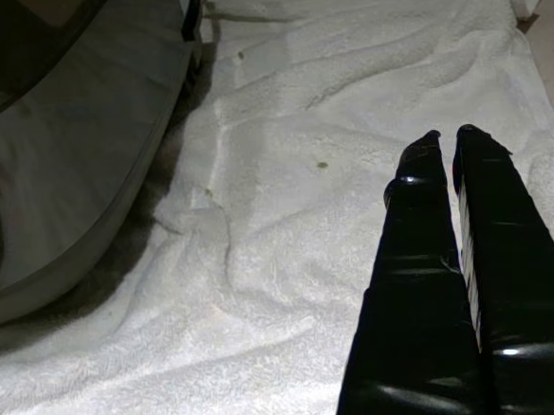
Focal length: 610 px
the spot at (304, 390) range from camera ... 31.7 cm
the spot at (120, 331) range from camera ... 36.7 cm
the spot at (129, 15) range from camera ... 36.8 cm
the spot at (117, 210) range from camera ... 35.8 cm
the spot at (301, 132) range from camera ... 45.5 cm
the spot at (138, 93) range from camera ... 37.9 cm
